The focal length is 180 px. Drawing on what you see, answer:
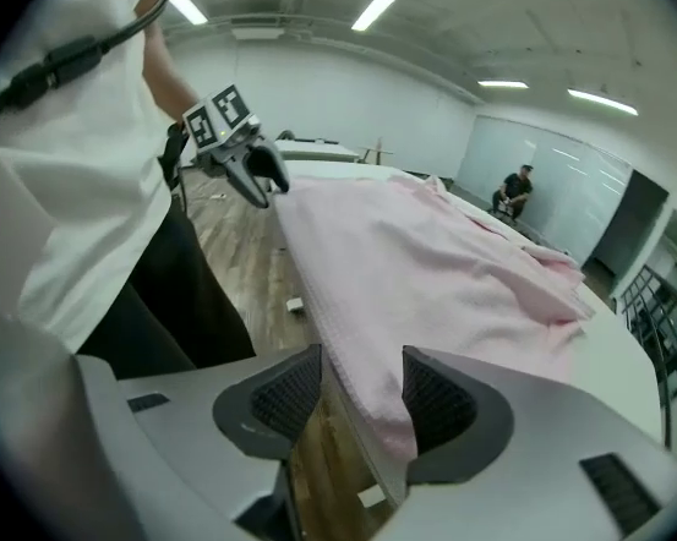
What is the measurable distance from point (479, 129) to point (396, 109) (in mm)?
2683

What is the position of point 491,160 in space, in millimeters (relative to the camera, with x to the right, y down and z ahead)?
(4116, -2961, 3506)

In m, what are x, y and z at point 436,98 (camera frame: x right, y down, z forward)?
(2.497, -4.555, 3.282)

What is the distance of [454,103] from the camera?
11.019ft

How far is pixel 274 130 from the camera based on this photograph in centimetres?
337.7

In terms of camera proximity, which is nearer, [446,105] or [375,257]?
[375,257]

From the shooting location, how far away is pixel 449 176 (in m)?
4.777

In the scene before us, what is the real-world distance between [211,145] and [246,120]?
0.062 m

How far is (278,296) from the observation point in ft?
3.902

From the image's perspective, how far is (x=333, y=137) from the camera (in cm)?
371.4

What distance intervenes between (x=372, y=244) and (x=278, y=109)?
4.672m

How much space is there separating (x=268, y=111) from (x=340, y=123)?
5.383 ft

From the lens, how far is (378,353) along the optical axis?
144mm

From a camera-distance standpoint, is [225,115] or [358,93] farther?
[358,93]

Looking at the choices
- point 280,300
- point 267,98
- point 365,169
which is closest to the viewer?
point 365,169

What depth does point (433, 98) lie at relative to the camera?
10.763 ft

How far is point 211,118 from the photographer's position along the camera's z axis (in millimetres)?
174
